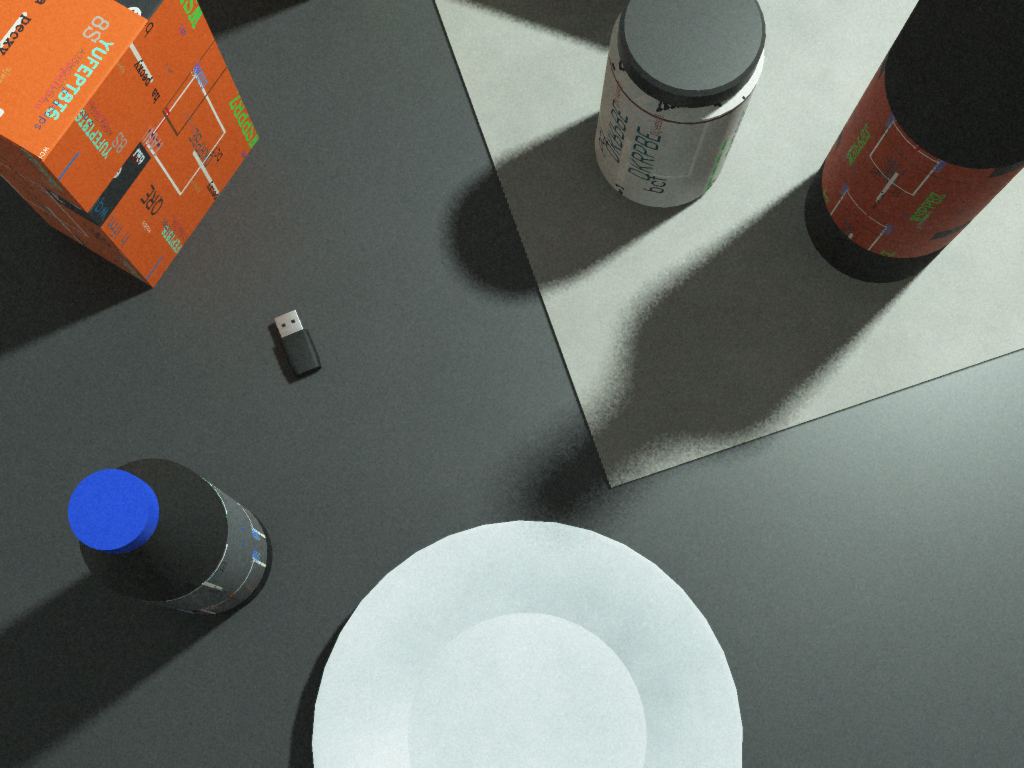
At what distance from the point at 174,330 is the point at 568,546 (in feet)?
0.767

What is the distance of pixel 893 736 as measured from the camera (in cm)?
61.8

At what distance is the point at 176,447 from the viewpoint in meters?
0.651

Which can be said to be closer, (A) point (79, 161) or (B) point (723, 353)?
(A) point (79, 161)

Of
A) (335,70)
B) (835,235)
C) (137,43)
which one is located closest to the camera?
(137,43)

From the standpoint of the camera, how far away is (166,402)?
0.657 metres

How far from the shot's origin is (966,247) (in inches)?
26.58

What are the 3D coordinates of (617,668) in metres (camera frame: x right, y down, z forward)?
(0.051, 0.138, 0.622)

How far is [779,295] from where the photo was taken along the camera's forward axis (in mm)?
669

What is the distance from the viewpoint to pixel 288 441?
0.652m

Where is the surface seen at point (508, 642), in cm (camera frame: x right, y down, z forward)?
(-0.2, 12.6, 62.4)

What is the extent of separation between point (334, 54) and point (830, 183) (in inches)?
10.94

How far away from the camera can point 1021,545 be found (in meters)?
0.640

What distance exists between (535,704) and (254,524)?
0.526 ft

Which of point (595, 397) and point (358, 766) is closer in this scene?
point (358, 766)

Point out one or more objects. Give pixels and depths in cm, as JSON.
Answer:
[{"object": "jar", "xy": [676, 95], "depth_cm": 55.6}, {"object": "plug", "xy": [297, 345], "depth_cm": 65.6}]

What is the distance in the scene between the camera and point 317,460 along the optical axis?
2.131 feet

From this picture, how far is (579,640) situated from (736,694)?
7.9cm
